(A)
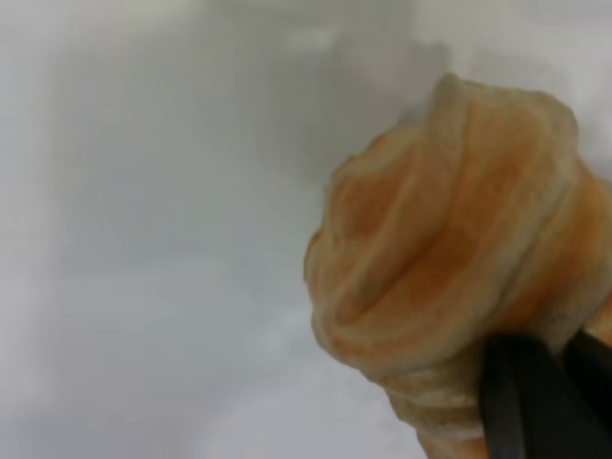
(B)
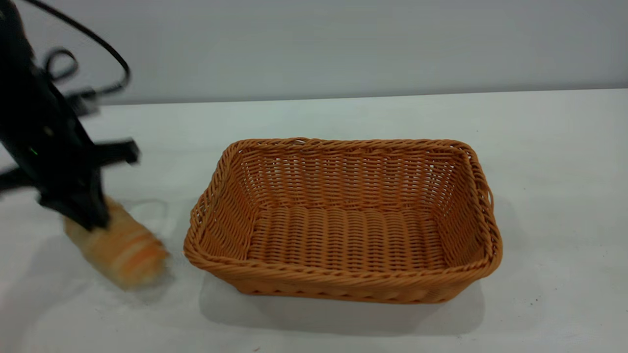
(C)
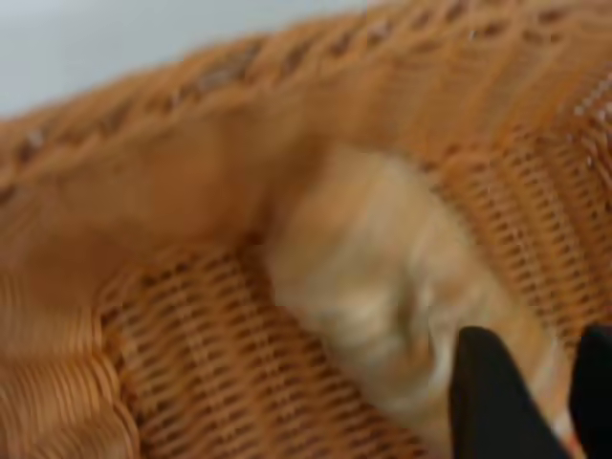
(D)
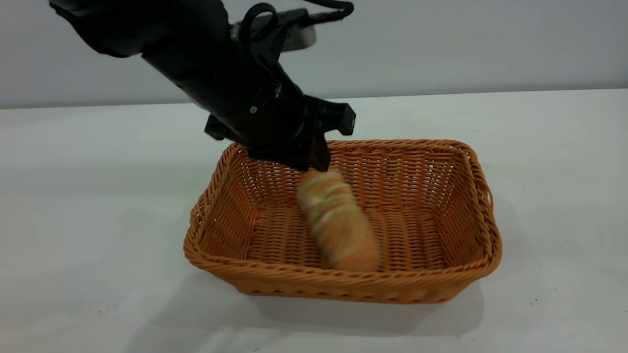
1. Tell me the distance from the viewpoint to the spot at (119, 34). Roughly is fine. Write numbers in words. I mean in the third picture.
eight inches
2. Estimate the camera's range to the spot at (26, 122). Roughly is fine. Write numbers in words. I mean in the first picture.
five inches
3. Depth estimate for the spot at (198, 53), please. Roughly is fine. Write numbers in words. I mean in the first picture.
five inches
